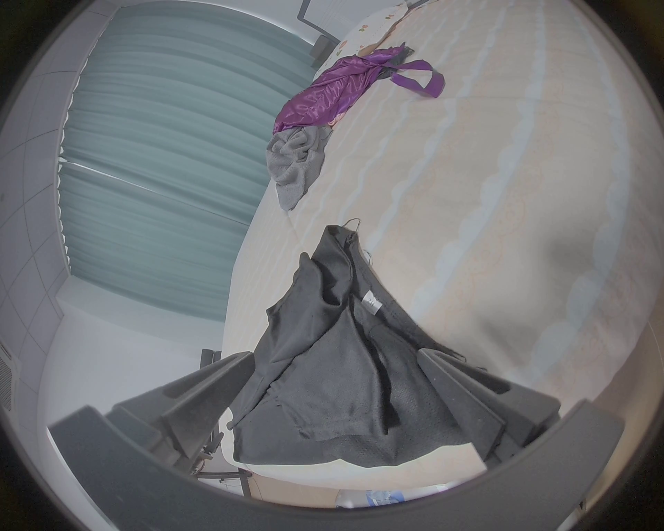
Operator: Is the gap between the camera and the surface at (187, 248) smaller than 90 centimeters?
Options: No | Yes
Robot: No
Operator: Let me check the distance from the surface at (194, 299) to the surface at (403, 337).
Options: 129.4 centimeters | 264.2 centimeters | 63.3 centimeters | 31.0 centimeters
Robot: 264.2 centimeters
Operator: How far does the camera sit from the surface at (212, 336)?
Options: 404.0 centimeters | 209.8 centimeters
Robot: 209.8 centimeters
